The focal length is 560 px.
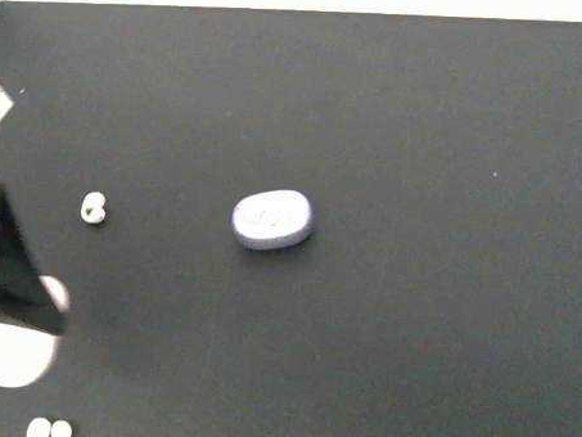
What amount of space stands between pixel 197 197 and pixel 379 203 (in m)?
0.15

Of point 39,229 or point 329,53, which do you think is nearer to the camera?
point 39,229

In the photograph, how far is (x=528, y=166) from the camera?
46.0 centimetres

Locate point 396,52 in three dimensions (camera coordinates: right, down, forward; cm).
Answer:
(10.5, -16.8, 58.0)

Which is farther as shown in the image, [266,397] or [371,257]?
[371,257]

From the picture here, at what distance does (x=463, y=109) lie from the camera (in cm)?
51.2

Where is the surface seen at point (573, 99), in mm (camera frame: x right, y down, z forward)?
(239, -101, 504)

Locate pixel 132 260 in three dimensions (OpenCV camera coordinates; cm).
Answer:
(-12.8, 3.4, 43.9)

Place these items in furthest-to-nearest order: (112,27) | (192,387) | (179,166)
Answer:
(112,27), (179,166), (192,387)

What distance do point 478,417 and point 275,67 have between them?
393 millimetres

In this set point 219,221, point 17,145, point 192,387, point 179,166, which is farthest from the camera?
point 17,145

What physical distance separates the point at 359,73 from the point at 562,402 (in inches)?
13.69

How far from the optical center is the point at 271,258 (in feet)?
1.40

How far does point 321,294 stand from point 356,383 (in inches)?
2.74

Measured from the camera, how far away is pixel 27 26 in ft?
2.38

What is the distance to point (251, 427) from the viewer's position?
13.49 inches

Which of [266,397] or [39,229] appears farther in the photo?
[39,229]

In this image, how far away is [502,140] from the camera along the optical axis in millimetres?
481

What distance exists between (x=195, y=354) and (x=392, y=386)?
5.15 inches

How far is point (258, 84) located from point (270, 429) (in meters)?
0.35

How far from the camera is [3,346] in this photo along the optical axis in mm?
284

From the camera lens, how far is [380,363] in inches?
14.33

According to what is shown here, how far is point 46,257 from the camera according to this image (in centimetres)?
45.0
